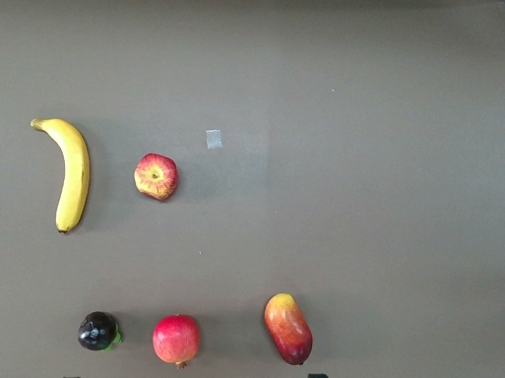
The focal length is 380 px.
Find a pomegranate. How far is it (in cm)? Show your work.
Location: (175, 334)
Opposite edges: (176, 315), (176, 364)
Size in pixels = 364 - 315 = 49 px
Actual size ~ 7.7 cm
Distance from the camera = focal length * actual size / size in pixels = 380 * 7.7 / 49 = 59.7 cm
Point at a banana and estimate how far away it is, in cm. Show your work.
Location: (59, 130)
Opposite edges: (54, 118), (80, 219)
Size in pixels = sqrt((80 - 54)**2 + (219 - 118)**2) = 104 px
Actual size ~ 16.7 cm
Distance from the camera = focal length * actual size / size in pixels = 380 * 16.7 / 104 = 61.0 cm
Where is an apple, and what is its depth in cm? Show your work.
Location: (156, 176)
Opposite edges: (137, 167), (177, 184)
Size in pixels = sqrt((177 - 137)**2 + (184 - 167)**2) = 43 px
Actual size ~ 6.6 cm
Distance from the camera = focal length * actual size / size in pixels = 380 * 6.6 / 43 = 58.3 cm
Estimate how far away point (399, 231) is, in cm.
65.5
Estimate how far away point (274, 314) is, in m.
0.623
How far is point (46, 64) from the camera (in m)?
0.625
